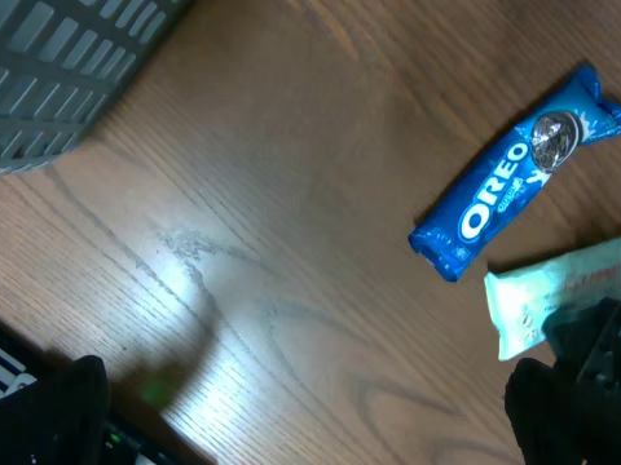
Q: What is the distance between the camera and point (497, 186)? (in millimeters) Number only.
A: 336
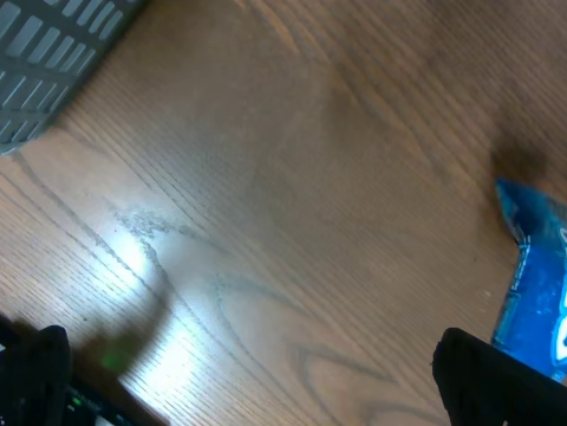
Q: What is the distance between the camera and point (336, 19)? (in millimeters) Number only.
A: 345
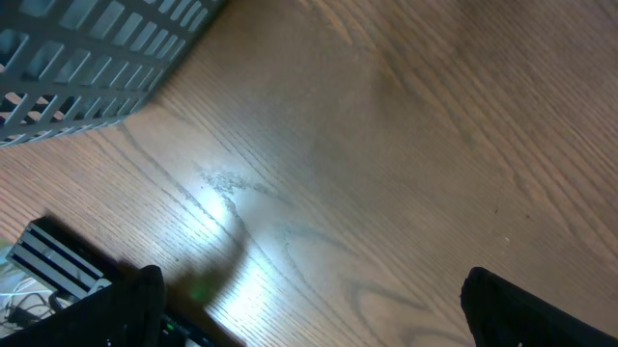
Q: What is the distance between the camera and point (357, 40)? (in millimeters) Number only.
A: 343
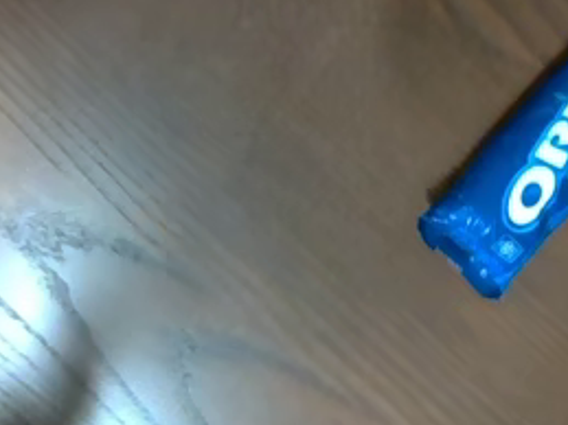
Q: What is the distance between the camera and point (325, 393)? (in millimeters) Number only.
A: 385
